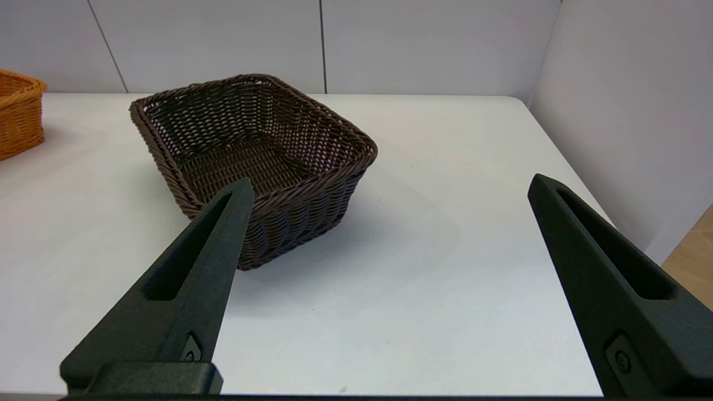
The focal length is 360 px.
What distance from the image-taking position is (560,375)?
293mm

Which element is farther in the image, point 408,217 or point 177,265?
point 408,217

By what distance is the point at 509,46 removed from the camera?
0.65 metres

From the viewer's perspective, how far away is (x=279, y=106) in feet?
1.71

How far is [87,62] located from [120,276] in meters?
0.55

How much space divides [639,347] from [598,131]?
21.45 inches

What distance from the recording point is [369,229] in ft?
1.39

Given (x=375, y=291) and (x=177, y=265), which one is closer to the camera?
(x=177, y=265)

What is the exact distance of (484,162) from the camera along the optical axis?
20.96 inches

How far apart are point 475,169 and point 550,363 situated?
0.28 m

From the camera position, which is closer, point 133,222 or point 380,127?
point 133,222

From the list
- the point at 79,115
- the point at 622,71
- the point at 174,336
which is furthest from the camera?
the point at 79,115

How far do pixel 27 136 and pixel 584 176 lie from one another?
33.86 inches

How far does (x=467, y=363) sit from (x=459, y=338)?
2.3cm

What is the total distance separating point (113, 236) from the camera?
1.371 feet

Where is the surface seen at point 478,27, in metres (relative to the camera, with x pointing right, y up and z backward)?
(0.213, 0.306, -0.631)

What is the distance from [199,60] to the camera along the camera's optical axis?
2.241ft

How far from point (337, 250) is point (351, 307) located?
0.245ft

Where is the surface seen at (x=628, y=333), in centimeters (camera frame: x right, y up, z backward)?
(5.9, -2.9, -7.7)

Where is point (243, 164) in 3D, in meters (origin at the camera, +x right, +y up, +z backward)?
(-0.160, 0.052, -0.503)

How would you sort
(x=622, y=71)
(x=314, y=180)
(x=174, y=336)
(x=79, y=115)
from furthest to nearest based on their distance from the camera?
(x=79, y=115) > (x=622, y=71) > (x=314, y=180) > (x=174, y=336)

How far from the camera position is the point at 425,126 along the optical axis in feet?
2.02

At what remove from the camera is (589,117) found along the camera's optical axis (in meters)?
0.54
